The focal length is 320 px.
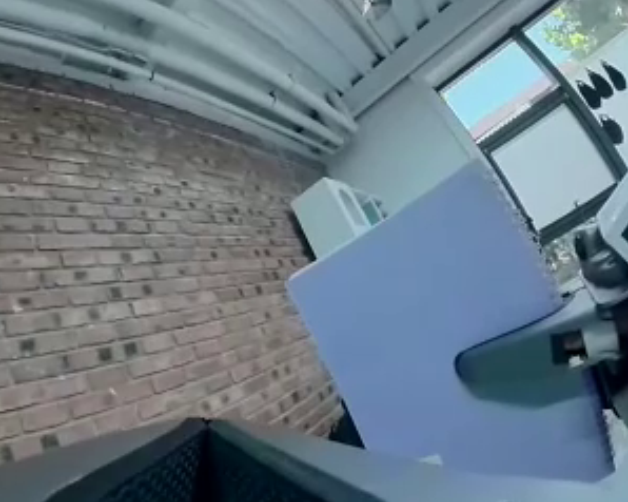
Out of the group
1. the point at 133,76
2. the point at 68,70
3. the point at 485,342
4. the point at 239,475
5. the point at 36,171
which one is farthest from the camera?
the point at 133,76

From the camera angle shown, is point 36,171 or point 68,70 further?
point 68,70

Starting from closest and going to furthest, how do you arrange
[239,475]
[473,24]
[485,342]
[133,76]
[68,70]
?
[239,475] → [485,342] → [68,70] → [133,76] → [473,24]

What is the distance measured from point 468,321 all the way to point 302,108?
7.693 ft

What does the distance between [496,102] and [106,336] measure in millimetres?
3385

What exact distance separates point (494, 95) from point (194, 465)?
11.389 ft

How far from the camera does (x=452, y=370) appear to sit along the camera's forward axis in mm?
234

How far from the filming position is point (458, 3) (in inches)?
94.53

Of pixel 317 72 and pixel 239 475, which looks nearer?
pixel 239 475

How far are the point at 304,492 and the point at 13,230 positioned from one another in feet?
3.203

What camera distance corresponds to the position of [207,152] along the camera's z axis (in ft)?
5.224

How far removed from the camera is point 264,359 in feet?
3.940

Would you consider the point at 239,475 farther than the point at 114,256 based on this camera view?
No

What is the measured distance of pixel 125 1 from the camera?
0.895m

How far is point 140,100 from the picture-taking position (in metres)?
1.358

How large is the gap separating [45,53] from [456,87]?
3.221 meters

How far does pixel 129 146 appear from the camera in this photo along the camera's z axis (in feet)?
3.747

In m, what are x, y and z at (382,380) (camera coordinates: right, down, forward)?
(0.058, 0.102, 0.251)

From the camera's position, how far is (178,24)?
1.125 meters

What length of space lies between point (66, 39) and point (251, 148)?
1291 mm

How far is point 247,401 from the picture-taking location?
1.028m

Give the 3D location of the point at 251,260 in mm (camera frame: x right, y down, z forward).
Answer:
(-279, 43, 1437)

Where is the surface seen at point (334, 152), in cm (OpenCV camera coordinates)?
(20.5, -90.0, 295.6)
